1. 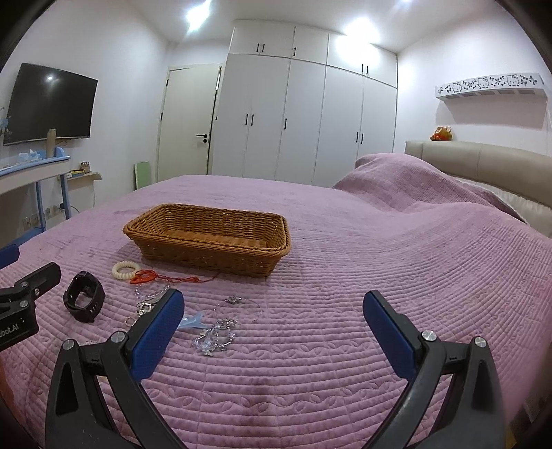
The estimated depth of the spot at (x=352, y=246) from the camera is 528 mm.
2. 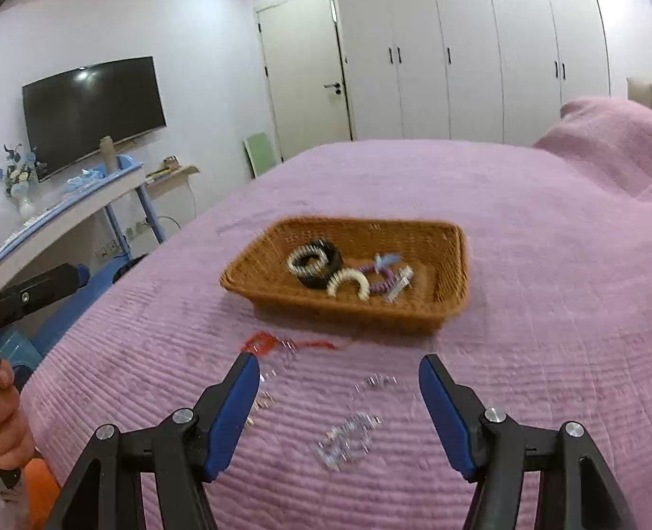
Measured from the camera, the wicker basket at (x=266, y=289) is 324 mm away.
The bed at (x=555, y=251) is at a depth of 398 mm.
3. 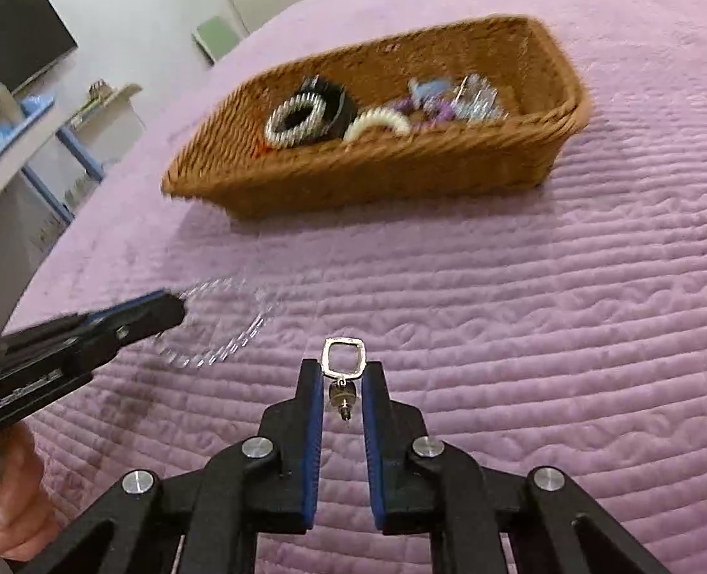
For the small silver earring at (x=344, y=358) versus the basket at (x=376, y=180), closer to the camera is the small silver earring.
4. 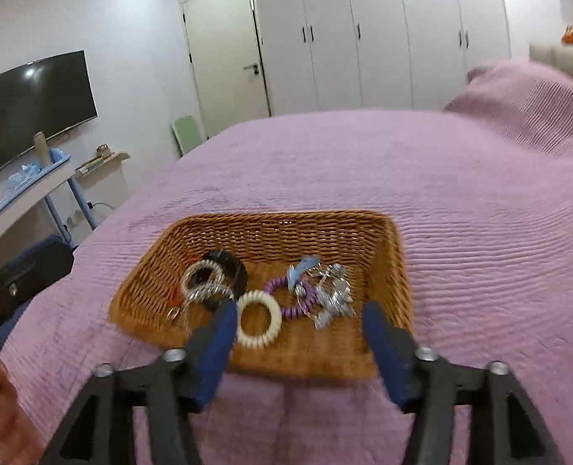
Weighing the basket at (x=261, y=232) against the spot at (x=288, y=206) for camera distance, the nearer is the basket at (x=261, y=232).
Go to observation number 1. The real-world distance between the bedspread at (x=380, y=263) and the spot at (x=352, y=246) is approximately 107 mm.
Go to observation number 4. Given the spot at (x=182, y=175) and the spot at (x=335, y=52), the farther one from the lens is the spot at (x=335, y=52).
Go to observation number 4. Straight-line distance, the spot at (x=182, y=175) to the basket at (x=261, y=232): 529 mm.
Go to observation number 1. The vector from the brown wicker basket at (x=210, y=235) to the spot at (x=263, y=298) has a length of 220 mm.
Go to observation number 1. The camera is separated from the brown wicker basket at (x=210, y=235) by 452 mm.
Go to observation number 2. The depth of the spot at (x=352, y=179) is 845 mm.
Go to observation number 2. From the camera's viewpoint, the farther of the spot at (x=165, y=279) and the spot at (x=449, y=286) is the spot at (x=165, y=279).
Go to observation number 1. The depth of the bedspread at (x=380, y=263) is 432 mm.
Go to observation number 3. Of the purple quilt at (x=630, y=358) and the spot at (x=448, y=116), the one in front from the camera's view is the purple quilt at (x=630, y=358).
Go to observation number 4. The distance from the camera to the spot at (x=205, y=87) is 2468 mm.
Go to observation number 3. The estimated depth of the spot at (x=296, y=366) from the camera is 197 mm.
